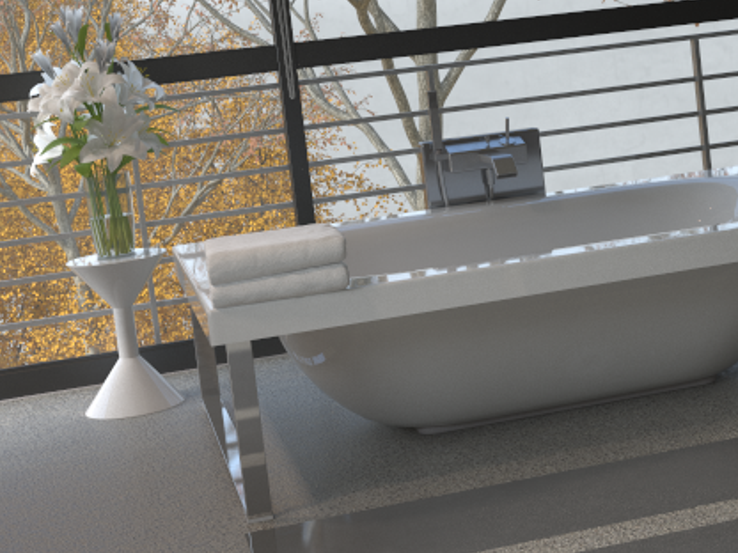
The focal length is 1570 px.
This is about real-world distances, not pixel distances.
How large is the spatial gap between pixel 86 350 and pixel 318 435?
34.3 m

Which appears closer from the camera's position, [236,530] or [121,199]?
[236,530]

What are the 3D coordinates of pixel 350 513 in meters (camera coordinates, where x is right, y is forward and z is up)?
(-0.04, 3.70, -0.54)

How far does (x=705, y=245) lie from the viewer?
384cm

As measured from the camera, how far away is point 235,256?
3630 millimetres

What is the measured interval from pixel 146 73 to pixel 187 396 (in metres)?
1.12

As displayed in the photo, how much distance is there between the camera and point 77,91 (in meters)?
4.84

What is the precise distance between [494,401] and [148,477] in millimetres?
921

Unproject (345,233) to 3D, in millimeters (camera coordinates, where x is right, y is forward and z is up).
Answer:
(-71, 4861, 134)

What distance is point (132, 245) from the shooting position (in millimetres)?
5020

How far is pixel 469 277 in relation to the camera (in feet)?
12.3

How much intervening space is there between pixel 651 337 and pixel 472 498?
0.78 metres

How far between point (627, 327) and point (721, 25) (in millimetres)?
3825

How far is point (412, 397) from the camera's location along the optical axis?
413cm

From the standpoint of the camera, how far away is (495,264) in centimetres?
377

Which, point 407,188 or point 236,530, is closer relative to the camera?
point 236,530

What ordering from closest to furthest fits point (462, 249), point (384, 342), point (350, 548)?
point (350, 548) → point (384, 342) → point (462, 249)

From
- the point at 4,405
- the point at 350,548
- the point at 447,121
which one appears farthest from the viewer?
the point at 447,121

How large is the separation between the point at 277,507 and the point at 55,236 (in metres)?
5.35

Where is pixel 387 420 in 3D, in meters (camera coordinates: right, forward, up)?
(0.05, 4.26, -0.38)

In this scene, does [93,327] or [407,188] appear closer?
[407,188]

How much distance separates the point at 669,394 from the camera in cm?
436

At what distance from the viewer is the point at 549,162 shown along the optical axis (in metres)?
7.26
